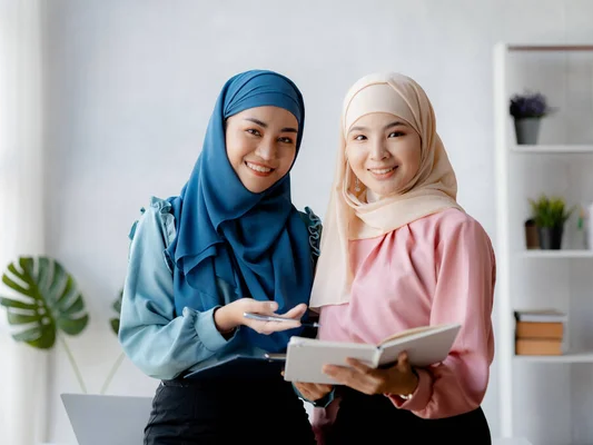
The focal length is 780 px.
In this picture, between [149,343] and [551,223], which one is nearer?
[149,343]

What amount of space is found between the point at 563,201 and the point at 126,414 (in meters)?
2.63

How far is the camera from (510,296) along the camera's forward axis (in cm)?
364

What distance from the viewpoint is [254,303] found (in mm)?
1502

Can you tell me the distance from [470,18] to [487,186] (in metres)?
0.84

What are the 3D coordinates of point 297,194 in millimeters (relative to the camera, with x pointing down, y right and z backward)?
(-141, 5, -3884)

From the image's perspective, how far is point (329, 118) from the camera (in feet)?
12.7

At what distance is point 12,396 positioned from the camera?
11.2 ft

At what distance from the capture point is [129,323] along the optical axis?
167 centimetres

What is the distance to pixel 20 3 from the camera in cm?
351

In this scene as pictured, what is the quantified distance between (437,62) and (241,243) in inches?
97.1

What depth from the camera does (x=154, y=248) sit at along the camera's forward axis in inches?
66.7

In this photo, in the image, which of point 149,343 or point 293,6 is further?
point 293,6

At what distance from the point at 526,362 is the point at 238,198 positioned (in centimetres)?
268

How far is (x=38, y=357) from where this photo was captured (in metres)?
3.69

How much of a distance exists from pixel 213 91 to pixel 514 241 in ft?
5.58

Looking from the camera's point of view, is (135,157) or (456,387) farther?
(135,157)

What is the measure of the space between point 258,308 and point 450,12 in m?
2.83

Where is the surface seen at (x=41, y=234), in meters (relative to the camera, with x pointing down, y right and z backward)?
(0.06, -1.24, -3.78)

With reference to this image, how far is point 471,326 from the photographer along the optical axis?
4.78ft

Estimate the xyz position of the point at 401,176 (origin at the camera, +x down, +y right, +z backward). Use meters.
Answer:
(-0.09, 0.21, -1.59)
